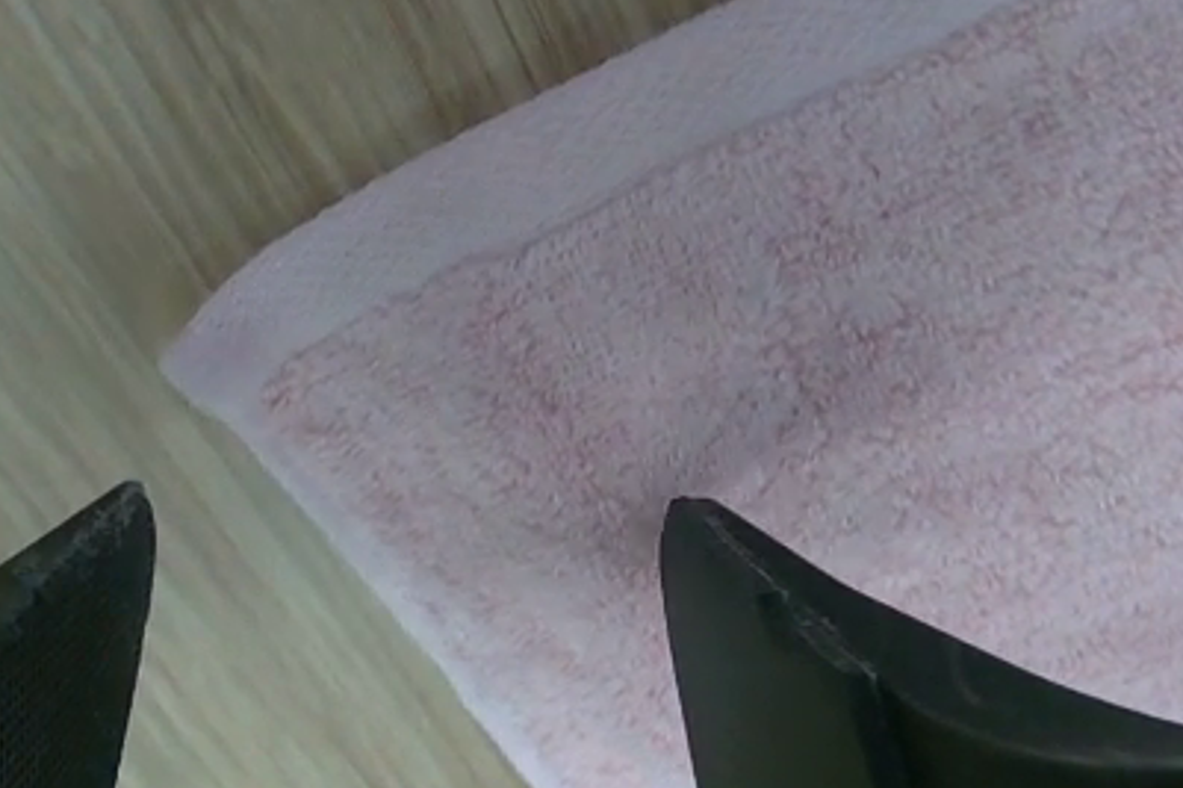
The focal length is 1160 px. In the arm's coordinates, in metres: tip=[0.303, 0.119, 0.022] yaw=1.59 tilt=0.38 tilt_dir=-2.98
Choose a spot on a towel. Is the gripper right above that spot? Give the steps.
Towel: at (960, 258)
Spot straight below the gripper: (422, 470)
Error right in the image ~ 0.065 m
Error up in the image ~ 0.035 m
Image right, in the arm's axes = (cos(yaw), sin(yaw)) = (cos(1.59), sin(1.59)) = (-0.019, 1.000)
Image up, in the arm's axes = (-sin(yaw), cos(yaw)) = (-1.000, -0.019)
Move = error right * image right + error up * image up = 0.065 * (-0.019, 1.000) + 0.035 * (-1.000, -0.019) = (-0.036, 0.064) m
New position = tip + move = (0.303, 0.119) + (-0.036, 0.064) = (0.267, 0.183) m
Distance to move = sqrt((-0.036)**2 + 0.064**2) = 0.073 m
Lined up (within 0.02 m)? 0.073 >= 0.02, so no
